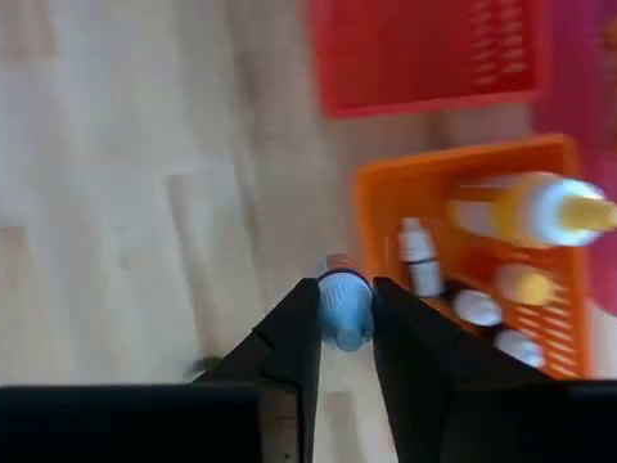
How far is the spot at pixel (x=336, y=228) from me, looking through this camera?
=> 26.1 cm.
How far is the spot at pixel (x=125, y=364) from me, looking through this camera?
=> 26.2 cm.
How far is the spot at pixel (x=301, y=145) from me, looking through this camera?
=> 25.5 cm.
How far is the spot at pixel (x=459, y=287) from me, looking through this camera?
=> 25.5 cm.
How far is the spot at pixel (x=410, y=26) from me, looking through this camera?
=> 25.0 cm.
How far is the spot at pixel (x=591, y=272) from me, looking through this camera?
=> 27.1 cm.
depth from camera for the spot at pixel (x=206, y=365)
=> 26.5 cm.
